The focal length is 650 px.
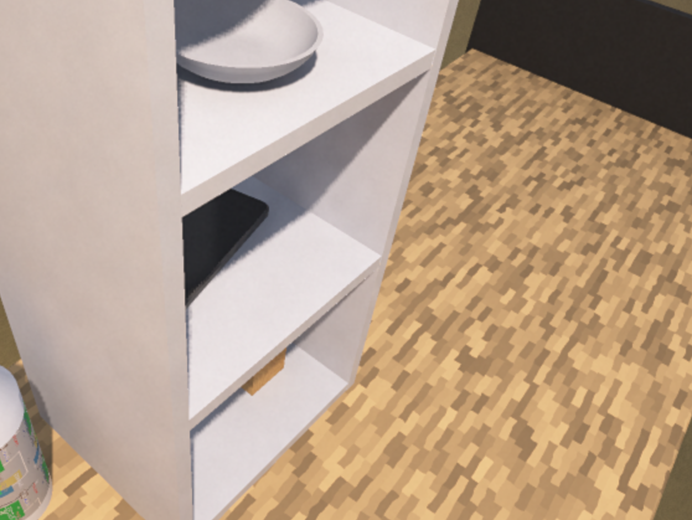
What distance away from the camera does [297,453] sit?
594mm

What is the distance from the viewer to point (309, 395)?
0.627 m

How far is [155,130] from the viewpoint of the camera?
9.38 inches

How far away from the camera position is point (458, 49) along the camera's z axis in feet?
8.979

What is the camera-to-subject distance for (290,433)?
1.947ft

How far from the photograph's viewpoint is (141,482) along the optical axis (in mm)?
477

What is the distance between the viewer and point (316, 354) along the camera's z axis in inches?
25.71

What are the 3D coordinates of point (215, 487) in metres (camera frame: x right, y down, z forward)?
(-0.112, 0.194, 0.545)

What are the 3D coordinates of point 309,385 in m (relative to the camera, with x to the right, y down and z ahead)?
(-0.036, 0.123, 0.635)

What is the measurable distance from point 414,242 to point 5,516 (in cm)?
54.1

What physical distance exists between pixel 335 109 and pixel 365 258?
195 millimetres

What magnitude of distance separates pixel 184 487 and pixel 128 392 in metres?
0.088

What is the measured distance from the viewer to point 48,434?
0.567m

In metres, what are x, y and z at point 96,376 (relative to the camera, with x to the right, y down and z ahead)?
(-0.166, 0.077, 0.421)

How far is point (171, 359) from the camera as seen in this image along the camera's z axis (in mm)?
335
